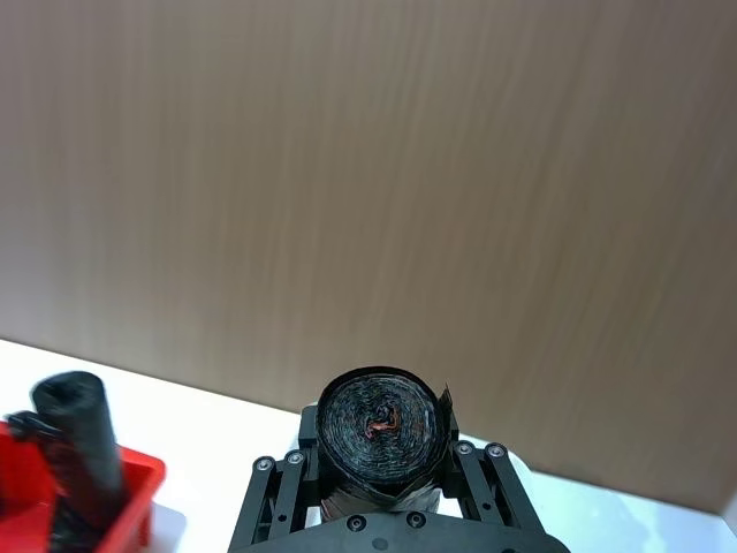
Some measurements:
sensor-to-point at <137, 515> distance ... 315 mm
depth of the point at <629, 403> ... 486 mm
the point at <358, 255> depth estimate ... 465 mm
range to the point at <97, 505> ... 306 mm
